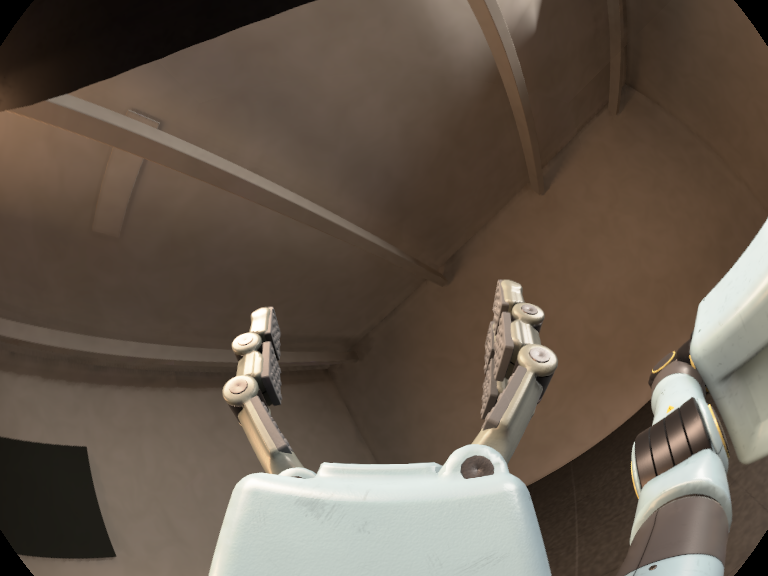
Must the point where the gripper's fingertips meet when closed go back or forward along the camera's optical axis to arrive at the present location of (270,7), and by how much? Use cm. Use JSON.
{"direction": "forward", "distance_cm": 17.5}

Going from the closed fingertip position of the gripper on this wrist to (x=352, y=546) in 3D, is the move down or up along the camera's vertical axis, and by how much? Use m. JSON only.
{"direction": "down", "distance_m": 0.029}

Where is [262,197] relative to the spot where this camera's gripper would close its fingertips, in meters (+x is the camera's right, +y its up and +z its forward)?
(-0.744, 0.571, 1.354)

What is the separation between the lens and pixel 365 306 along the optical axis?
392.4 cm

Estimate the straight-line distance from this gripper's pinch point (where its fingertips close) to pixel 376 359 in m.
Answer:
4.523

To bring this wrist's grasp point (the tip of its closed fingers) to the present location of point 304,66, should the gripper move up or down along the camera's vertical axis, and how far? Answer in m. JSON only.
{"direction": "up", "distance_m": 1.357}

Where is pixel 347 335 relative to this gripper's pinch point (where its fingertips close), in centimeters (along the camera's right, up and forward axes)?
(-59.3, -75.5, 422.8)

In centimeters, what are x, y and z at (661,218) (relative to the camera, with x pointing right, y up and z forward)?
(384.4, 96.3, 229.2)

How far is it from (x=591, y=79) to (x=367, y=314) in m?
4.977

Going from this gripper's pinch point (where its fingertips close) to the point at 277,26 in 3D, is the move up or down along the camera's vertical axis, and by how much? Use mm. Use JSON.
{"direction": "up", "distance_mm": 1470}

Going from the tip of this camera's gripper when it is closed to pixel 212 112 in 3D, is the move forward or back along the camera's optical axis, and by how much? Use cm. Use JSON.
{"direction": "forward", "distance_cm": 101.0}

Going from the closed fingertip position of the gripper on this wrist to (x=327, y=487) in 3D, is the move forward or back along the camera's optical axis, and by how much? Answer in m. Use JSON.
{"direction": "back", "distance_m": 0.100}

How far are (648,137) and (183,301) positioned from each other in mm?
6546

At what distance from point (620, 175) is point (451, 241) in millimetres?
2889

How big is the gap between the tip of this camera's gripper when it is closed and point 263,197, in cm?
164.8

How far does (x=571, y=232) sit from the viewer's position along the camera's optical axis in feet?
10.163

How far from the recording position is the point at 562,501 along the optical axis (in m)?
1.808

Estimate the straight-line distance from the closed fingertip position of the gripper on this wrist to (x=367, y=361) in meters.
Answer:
4.637

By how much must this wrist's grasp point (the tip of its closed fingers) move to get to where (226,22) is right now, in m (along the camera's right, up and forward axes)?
(-0.325, 0.564, 0.156)

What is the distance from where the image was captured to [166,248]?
161.9 cm
